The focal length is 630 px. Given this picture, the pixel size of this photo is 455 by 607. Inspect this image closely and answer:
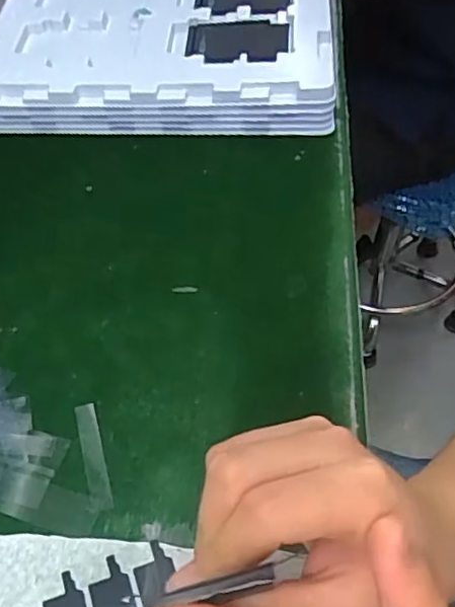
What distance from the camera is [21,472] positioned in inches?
12.70

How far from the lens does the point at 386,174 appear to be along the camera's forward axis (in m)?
0.91

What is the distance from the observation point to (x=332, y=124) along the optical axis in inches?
19.17

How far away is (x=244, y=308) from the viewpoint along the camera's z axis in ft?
1.28

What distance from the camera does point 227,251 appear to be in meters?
0.41

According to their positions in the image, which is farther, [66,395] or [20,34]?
[20,34]

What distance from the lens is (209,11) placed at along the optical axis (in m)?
0.54

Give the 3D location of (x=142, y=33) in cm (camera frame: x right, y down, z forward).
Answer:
(-6.8, -21.4, 52.4)

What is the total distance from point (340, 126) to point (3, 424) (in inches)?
13.01

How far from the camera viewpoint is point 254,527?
18.5 cm

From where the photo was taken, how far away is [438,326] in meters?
1.25

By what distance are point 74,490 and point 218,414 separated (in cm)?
8.6

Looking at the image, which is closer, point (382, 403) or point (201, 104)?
point (201, 104)

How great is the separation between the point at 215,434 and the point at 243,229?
0.15 m

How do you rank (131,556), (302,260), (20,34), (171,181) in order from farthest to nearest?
(20,34) > (171,181) > (302,260) > (131,556)

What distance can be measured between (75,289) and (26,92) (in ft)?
0.58

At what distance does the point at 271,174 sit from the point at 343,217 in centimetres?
6.3

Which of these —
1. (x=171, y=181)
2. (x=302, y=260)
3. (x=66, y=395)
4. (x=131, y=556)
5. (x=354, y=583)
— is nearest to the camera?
(x=354, y=583)

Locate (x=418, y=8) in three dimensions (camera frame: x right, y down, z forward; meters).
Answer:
(0.208, -0.319, 0.723)

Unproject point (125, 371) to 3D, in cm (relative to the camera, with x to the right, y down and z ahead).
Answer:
(-5.9, 3.9, 36.0)

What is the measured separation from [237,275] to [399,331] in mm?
900

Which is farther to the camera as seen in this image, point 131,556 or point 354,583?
point 131,556

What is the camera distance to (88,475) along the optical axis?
0.32 m
